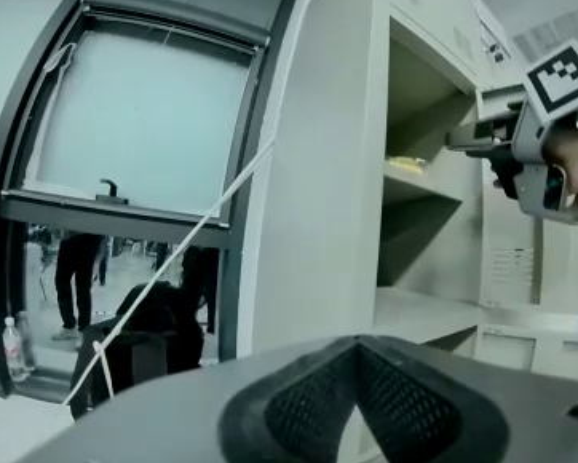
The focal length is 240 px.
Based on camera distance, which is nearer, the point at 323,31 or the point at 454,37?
the point at 454,37

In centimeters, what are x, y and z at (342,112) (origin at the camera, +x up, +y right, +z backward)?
(15.4, 6.4, -28.4)

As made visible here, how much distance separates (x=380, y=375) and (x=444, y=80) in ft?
1.707

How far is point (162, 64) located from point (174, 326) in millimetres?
966

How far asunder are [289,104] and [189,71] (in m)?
0.639

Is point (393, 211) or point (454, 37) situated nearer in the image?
point (454, 37)

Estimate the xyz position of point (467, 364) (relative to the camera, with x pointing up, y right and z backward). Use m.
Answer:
(-0.050, 0.061, -0.065)

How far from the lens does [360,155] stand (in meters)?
0.234

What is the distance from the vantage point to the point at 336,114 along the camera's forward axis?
0.300m

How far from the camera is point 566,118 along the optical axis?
0.107 meters

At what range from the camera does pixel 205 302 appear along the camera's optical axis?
91.1 centimetres

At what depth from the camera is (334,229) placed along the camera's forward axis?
0.878ft

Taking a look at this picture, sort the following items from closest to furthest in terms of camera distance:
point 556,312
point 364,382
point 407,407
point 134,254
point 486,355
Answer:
point 407,407 < point 364,382 < point 556,312 < point 486,355 < point 134,254

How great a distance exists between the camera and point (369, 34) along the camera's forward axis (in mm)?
242

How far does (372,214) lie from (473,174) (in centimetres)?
29.9

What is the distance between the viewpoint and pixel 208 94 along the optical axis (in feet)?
2.976

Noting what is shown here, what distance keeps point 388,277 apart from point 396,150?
1.112 ft

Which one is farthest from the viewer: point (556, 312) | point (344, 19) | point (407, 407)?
point (344, 19)

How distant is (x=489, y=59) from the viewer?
0.362 meters

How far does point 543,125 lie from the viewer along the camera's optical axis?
0.118 m

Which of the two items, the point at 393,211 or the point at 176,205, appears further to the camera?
the point at 176,205

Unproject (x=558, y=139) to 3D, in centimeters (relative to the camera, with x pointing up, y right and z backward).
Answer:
(8.1, 22.8, -11.8)

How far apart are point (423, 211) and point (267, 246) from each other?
14.05 inches
